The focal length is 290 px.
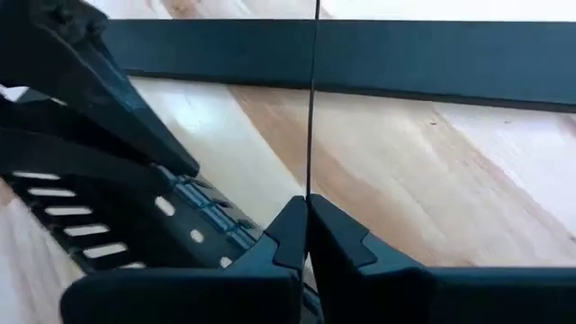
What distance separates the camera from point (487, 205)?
0.506 feet

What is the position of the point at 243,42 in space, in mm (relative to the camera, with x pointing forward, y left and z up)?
(219, 33, 90)

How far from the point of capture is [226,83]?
0.217 metres

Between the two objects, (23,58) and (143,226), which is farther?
(143,226)

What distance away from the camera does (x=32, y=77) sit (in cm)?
9.5

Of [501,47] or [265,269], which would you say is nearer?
[265,269]

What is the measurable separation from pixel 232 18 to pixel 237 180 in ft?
0.430

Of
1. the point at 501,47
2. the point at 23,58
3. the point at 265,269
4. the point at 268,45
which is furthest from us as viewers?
the point at 268,45

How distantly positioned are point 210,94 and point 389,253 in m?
0.188

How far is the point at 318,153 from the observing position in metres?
0.186

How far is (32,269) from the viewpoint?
22.5 cm

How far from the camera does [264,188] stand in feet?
0.623

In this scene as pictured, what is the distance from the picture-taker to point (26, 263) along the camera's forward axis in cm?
22.8

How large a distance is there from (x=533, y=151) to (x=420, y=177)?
5.8 cm

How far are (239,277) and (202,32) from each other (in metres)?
0.238

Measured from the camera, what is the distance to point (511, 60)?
0.163m

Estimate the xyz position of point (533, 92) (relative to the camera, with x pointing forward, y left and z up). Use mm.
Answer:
(157, -133, 38)
